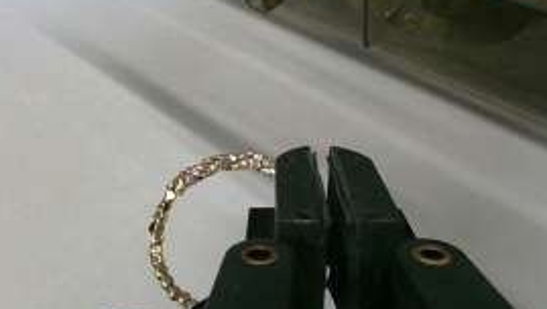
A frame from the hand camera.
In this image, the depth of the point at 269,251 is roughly 2.8 inches.
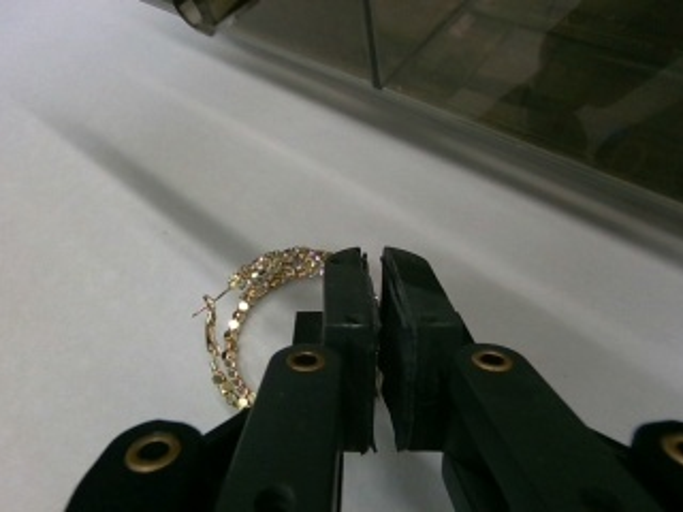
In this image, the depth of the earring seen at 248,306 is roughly 5.2 inches.
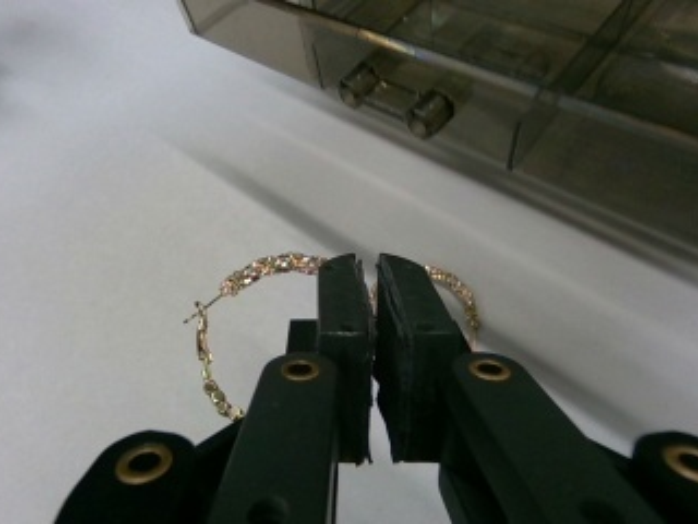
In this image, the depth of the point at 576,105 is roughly 4.1 inches.
